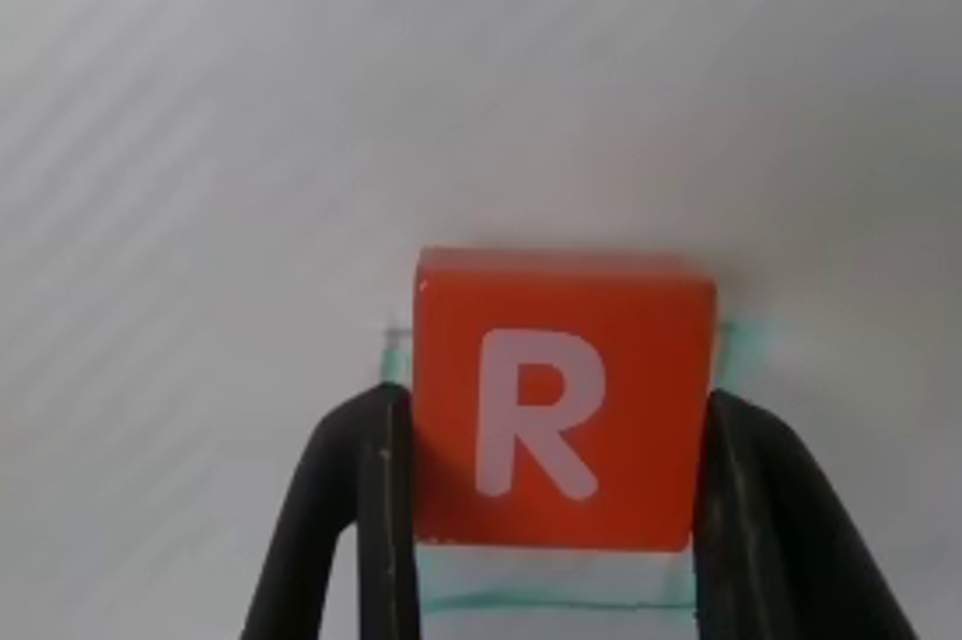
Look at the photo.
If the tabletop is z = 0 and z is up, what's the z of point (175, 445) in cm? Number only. 0.0
